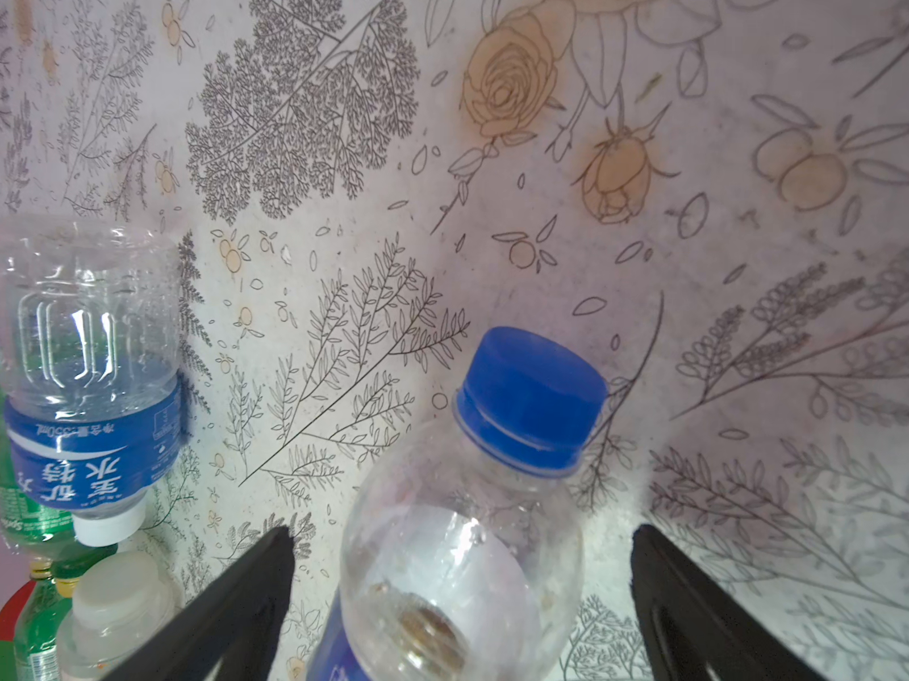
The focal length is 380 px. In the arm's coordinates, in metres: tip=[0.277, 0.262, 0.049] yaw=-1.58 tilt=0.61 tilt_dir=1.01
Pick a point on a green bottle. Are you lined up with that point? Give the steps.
Green bottle: pixel (47, 606)
Where the gripper would land if lowered vertically: (515, 480)
Gap right in the image ≈ -0.372 m
Gap up in the image ≈ -0.180 m
Image right, in the arm's axes = (cos(yaw), sin(yaw)) = (cos(-1.58), sin(-1.58)) = (-0.009, -1.000)
Image up, in the arm's axes = (-sin(yaw), cos(yaw)) = (1.000, -0.009)
Move = gap right · image right + gap up · image up = -0.372 · (-0.009, -1.000) + (-0.180) · (1.000, -0.009) = (-0.177, 0.374) m
Target = tip + move = (0.277, 0.262) + (-0.177, 0.374) = (0.100, 0.636) m
Length of the move = √((-0.177)² + 0.374²) = 0.414 m
Lined up (within 0.02 m)? 0.414 ≥ 0.02, so no
